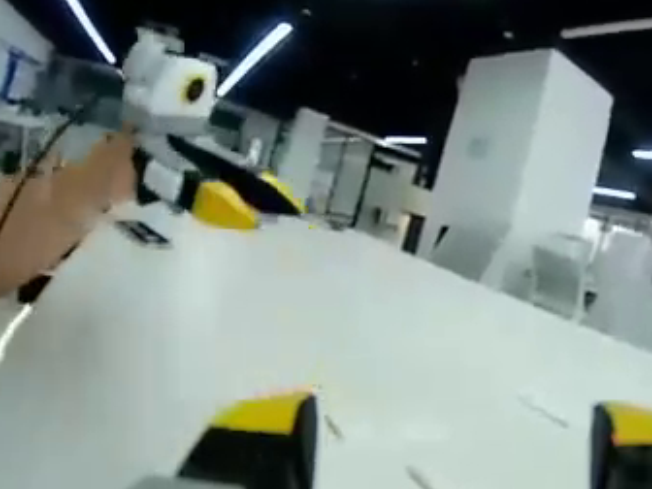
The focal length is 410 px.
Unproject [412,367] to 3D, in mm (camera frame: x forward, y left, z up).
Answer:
(501, -104, -159)

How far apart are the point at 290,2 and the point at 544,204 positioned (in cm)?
342.3

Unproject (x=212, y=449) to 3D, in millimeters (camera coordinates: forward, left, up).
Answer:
(86, 30, -47)

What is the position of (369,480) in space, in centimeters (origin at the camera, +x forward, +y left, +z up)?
(26.4, -2.0, -17.2)

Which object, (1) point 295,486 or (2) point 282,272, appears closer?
(1) point 295,486

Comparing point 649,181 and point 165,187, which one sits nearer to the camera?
point 165,187

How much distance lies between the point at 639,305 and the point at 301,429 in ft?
4.079

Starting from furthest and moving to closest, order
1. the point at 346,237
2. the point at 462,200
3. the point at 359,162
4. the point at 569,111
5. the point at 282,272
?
the point at 359,162 > the point at 462,200 > the point at 569,111 > the point at 346,237 > the point at 282,272

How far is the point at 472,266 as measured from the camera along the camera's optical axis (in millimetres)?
3435

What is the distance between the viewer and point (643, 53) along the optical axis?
2.511 metres

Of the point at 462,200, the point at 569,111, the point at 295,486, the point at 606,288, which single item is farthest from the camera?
the point at 462,200

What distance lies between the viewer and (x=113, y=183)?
0.358 m

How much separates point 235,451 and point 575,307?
3.079 meters

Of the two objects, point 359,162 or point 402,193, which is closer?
point 402,193

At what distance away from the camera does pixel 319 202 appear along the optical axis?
6516mm

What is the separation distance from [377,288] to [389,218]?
4.796 m

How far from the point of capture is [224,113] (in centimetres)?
622.5

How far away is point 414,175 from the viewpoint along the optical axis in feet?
18.008

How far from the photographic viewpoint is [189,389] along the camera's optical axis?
0.334 m

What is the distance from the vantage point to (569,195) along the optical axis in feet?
10.836

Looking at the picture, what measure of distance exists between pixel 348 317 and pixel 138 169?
415 millimetres

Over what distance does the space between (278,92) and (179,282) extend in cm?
606.3

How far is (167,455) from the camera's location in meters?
0.240
